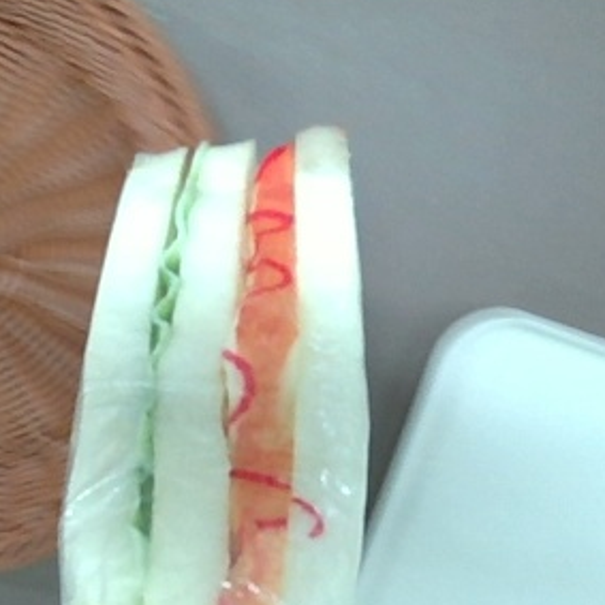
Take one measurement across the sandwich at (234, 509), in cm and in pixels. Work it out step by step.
Actual size ≈ 4.7 cm
Opposite edges: (65, 509), (364, 509)
Size in the image = 364 - 65 = 299 px
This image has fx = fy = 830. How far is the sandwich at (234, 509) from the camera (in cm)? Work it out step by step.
Distance from the camera = focal length * actual size / size in the image = 830 * 4.7 / 299 = 13.0 cm
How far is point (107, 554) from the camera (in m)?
0.125
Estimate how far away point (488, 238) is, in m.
0.394
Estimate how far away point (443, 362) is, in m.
0.402
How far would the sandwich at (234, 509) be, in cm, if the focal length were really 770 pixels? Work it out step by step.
Distance from the camera = focal length * actual size / size in the image = 770 * 4.7 / 299 = 12.1 cm
